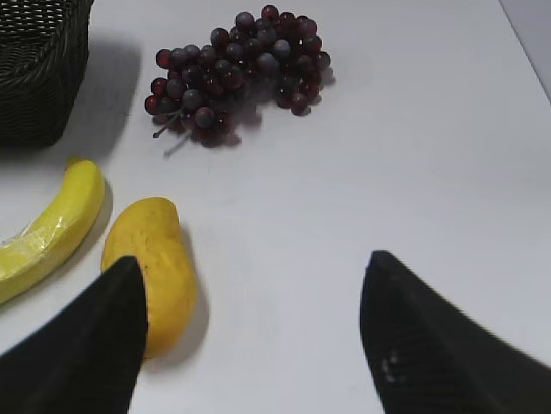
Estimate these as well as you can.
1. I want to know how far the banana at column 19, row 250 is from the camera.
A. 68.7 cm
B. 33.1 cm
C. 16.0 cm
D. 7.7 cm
B.
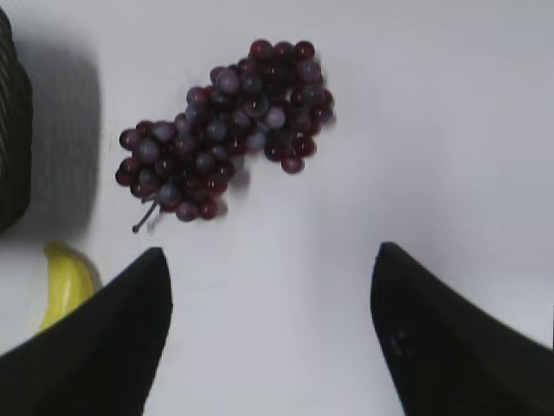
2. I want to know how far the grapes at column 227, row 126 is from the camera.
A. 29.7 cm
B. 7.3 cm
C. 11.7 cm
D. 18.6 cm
A.
